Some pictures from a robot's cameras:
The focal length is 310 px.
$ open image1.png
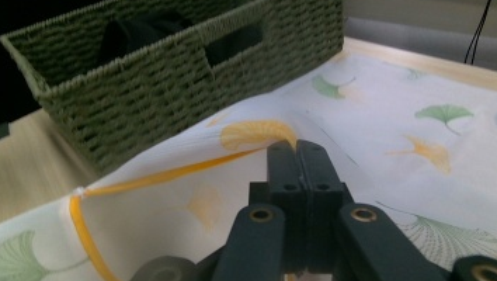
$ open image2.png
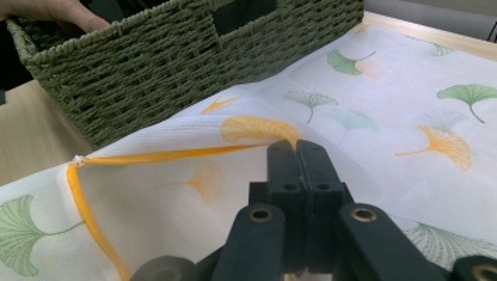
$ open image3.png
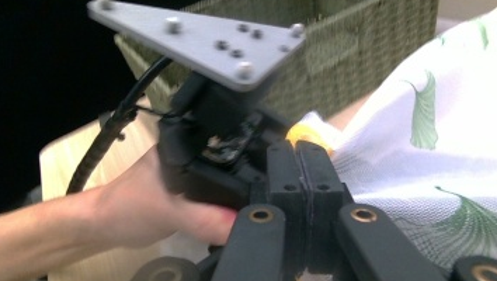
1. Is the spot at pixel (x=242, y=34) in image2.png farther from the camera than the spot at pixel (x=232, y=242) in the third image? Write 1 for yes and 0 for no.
1
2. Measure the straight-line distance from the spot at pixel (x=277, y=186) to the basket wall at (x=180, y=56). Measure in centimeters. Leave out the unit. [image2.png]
24
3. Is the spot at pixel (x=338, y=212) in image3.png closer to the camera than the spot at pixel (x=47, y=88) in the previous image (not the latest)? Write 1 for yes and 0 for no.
1
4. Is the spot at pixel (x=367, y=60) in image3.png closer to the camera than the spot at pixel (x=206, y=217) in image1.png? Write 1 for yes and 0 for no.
0
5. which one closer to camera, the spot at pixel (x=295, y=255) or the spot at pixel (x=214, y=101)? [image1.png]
spot at pixel (x=295, y=255)
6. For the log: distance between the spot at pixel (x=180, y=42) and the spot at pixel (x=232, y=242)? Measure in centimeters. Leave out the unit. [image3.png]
9
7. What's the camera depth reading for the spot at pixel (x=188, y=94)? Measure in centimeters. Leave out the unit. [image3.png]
14
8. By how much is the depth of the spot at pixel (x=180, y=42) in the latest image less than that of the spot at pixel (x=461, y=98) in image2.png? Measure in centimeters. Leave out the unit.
16
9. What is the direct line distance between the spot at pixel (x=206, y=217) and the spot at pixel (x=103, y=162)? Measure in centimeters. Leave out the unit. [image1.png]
15
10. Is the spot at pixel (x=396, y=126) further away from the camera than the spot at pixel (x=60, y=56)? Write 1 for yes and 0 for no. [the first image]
0
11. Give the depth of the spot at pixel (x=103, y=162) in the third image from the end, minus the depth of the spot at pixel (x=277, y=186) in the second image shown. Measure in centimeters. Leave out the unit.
22
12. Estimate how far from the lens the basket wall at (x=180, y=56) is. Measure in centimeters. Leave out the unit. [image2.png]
29
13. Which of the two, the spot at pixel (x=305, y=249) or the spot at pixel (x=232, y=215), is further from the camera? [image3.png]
spot at pixel (x=232, y=215)
